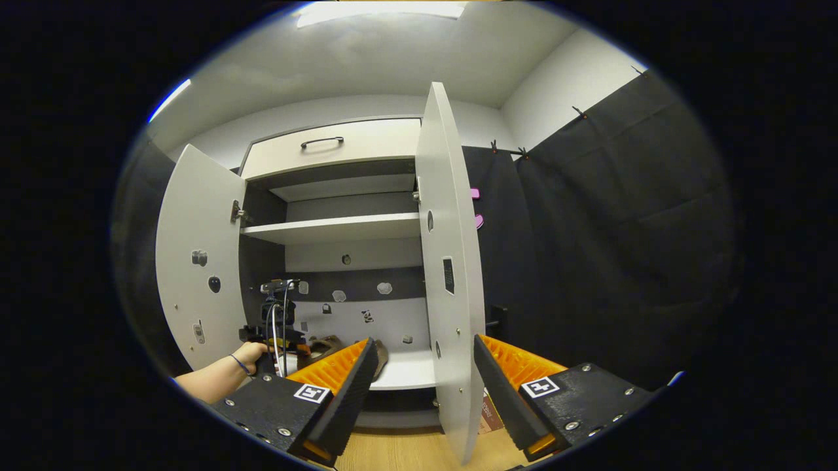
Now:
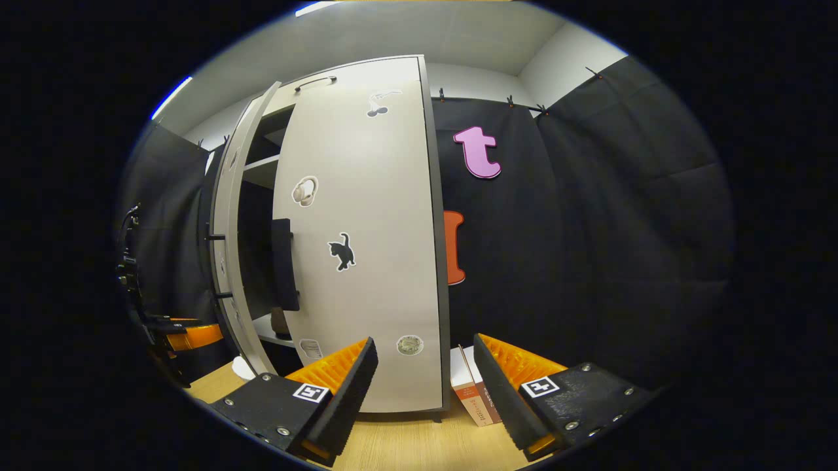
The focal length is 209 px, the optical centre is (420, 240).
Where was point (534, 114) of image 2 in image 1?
[515, 157]
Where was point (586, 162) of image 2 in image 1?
[562, 208]
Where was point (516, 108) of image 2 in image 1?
[499, 153]
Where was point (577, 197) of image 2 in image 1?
[551, 241]
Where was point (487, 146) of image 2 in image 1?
[471, 197]
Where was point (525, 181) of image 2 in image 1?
[504, 229]
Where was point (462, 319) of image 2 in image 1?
hidden
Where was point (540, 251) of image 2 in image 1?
[518, 291]
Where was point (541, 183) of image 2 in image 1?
[519, 229]
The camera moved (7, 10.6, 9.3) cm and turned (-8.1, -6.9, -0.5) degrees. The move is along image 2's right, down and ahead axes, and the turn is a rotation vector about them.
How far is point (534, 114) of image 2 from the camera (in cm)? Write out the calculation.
In image 1: (515, 157)
Lens distortion: too large to triangulate
Depth ≈ 93.1 cm
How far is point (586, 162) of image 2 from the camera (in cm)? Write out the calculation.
In image 1: (562, 208)
Lens distortion: too large to triangulate
Depth ≈ 65.2 cm
